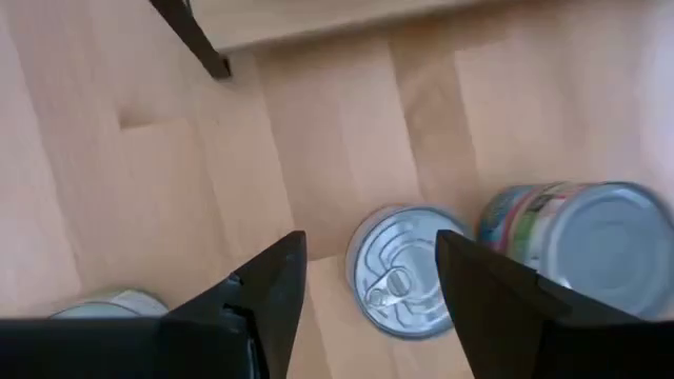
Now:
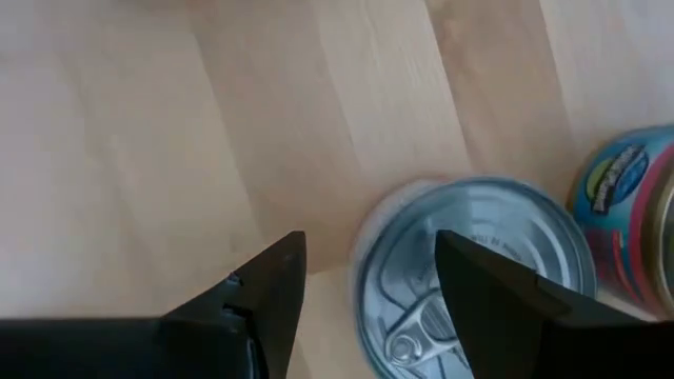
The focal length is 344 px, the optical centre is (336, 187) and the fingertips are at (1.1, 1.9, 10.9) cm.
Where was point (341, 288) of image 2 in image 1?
[342, 266]
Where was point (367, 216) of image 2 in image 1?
[360, 225]
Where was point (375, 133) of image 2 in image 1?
[367, 177]
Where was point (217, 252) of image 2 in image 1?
[268, 237]
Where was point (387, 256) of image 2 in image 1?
[370, 247]
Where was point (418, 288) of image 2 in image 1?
[386, 265]
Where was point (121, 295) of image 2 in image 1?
[206, 258]
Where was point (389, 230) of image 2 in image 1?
[372, 232]
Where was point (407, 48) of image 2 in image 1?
[389, 129]
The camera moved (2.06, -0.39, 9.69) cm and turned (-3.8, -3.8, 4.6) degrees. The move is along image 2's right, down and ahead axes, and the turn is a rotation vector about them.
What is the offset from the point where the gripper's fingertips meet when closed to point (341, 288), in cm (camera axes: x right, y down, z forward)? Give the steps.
In image 1: (342, 266)
Lens distortion: small
Without the rotation = (342, 266) rotated by (3.8, 3.8, -4.6) degrees = (370, 241)
Disparity in y = 241 − 288 = -47 px
Pixels from centre = 241 − 187 = 54 px
Depth = (focal length × move down − pixels from centre × move ahead) ÷ disparity = (344 × (-0.39) − 54 × 9.69) ÷ (-47) = (-134.16 − 523.26) ÷ (-47) = -657.42 ÷ (-47) = 14.0 cm
Right of the camera = (x − centre x) × depth ÷ focal length = (341 − 336) × 14.0 ÷ 344 = 0.2 cm
Down from the camera = (y − centre y) × depth ÷ focal length = (288 − 187) × 14.0 ÷ 344 = 4.1 cm
From the fingertips = (right, down, depth) − fingertips = (0.2, 4.1, 14.0) − (1.1, 1.9, 10.9) = (-0.9, 2.2, 3.1) cm
If I closed now, would that point be between the fingertips? no
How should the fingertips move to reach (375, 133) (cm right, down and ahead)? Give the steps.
In image 1: (367, 177)
Lens distortion: small, but there's too little parallax to triangulate reliably
Depth by eye ≈ 14.1 cm
Right of the camera = (x − centre x) × depth ÷ focal length = (375 − 336) × 14.1 ÷ 344 = 1.6 cm
Down from the camera = (y − centre y) × depth ÷ focal length = (133 − 187) × 14.1 ÷ 344 = -2.2 cm
From the fingertips = (right, down, depth) − fingertips = (1.6, -2.2, 14.1) − (1.1, 1.9, 10.9) = (0.5, -4.1, 3.2) cm
If I closed now, would that point be between the fingertips? no
